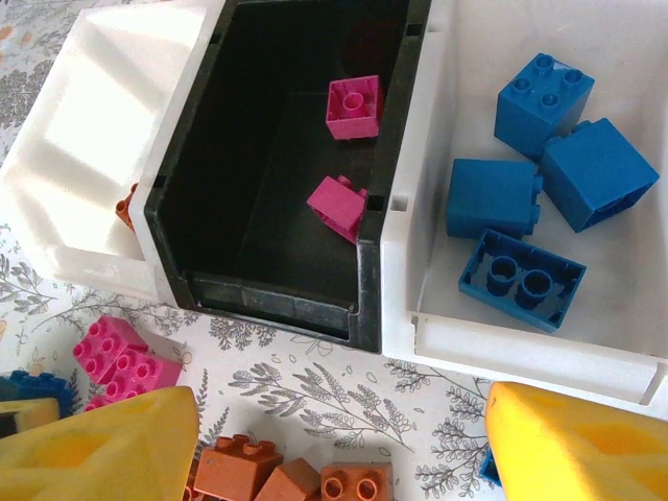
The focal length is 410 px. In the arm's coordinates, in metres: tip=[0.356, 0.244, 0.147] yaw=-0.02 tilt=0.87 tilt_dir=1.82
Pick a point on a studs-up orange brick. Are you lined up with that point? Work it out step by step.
Studs-up orange brick: pixel (347, 480)
Going straight down, the gripper lands at: (415, 410)
Error right in the image ≈ -0.031 m
Error up in the image ≈ -0.031 m
Image right, in the arm's axes = (cos(yaw), sin(yaw)) = (cos(-0.02), sin(-0.02)) = (1.000, -0.020)
Image up, in the arm's axes = (-sin(yaw), cos(yaw)) = (0.020, 1.000)
Move = error right * image right + error up * image up = -0.031 * (1.000, -0.020) + (-0.031) * (0.020, 1.000) = (-0.032, -0.030) m
New position = tip + move = (0.356, 0.244) + (-0.032, -0.030) = (0.324, 0.214) m
Length of the move = sqrt((-0.032)^2 + (-0.030)^2) = 0.044 m
Lined up (within 0.02 m)? 0.044 >= 0.02, so no
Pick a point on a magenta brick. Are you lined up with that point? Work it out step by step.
Magenta brick: pixel (356, 98)
Going straight down, the gripper lands at: (415, 410)
Error right in the image ≈ -0.018 m
Error up in the image ≈ 0.182 m
Image right, in the arm's axes = (cos(yaw), sin(yaw)) = (cos(-0.02), sin(-0.02)) = (1.000, -0.020)
Image up, in the arm's axes = (-sin(yaw), cos(yaw)) = (0.020, 1.000)
Move = error right * image right + error up * image up = -0.018 * (1.000, -0.020) + 0.182 * (0.020, 1.000) = (-0.014, 0.182) m
New position = tip + move = (0.356, 0.244) + (-0.014, 0.182) = (0.342, 0.426) m
Length of the move = sqrt((-0.014)^2 + 0.182^2) = 0.183 m
Lined up (within 0.02 m)? 0.183 >= 0.02, so no
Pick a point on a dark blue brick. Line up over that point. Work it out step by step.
Dark blue brick: pixel (541, 103)
Going straight down, the gripper lands at: (415, 410)
Error right in the image ≈ 0.078 m
Error up in the image ≈ 0.136 m
Image right, in the arm's axes = (cos(yaw), sin(yaw)) = (cos(-0.02), sin(-0.02)) = (1.000, -0.020)
Image up, in the arm's axes = (-sin(yaw), cos(yaw)) = (0.020, 1.000)
Move = error right * image right + error up * image up = 0.078 * (1.000, -0.020) + 0.136 * (0.020, 1.000) = (0.081, 0.134) m
New position = tip + move = (0.356, 0.244) + (0.081, 0.134) = (0.437, 0.378) m
Length of the move = sqrt(0.081^2 + 0.134^2) = 0.157 m
Already lined up (within 0.02 m)? 0.157 >= 0.02, so no
